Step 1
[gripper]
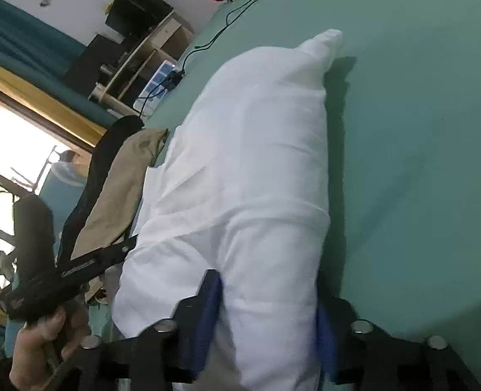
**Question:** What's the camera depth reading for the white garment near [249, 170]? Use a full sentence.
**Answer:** In camera coordinates, the white garment near [249, 170] has a depth of 11.6 cm.

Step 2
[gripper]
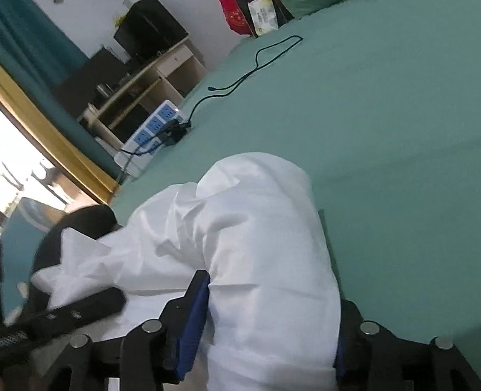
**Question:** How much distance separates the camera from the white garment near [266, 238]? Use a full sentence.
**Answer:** The estimated depth of the white garment near [266, 238] from the camera is 10.6 cm.

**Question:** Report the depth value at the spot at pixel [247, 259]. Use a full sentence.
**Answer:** The camera sees the spot at pixel [247, 259] at a depth of 9.9 cm.

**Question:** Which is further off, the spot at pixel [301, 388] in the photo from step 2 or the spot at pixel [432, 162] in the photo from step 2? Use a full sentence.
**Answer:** Out of the spot at pixel [301, 388] in the photo from step 2 and the spot at pixel [432, 162] in the photo from step 2, the one further from the camera is the spot at pixel [432, 162] in the photo from step 2.

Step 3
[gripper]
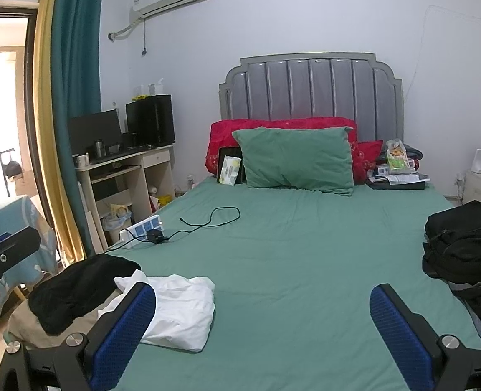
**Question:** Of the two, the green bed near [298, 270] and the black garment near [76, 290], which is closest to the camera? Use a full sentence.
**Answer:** Of the green bed near [298, 270] and the black garment near [76, 290], the lower depth value goes to the black garment.

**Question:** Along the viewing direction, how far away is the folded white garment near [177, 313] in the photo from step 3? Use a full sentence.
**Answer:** The folded white garment near [177, 313] in the photo from step 3 appears at a camera distance of 51.6 cm.

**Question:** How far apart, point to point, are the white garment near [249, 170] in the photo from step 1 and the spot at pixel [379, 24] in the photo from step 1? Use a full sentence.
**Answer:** The spot at pixel [379, 24] in the photo from step 1 lies at a distance from the white garment near [249, 170] in the photo from step 1 of about 19.1 cm.

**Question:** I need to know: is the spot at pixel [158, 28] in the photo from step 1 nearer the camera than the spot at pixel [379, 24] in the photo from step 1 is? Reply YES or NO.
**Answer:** NO

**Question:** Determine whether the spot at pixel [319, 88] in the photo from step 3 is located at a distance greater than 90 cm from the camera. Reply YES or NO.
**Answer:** YES

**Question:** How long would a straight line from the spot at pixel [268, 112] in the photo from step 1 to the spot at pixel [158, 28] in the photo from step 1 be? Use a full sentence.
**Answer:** The distance from the spot at pixel [268, 112] in the photo from step 1 to the spot at pixel [158, 28] in the photo from step 1 is 198.2 cm.

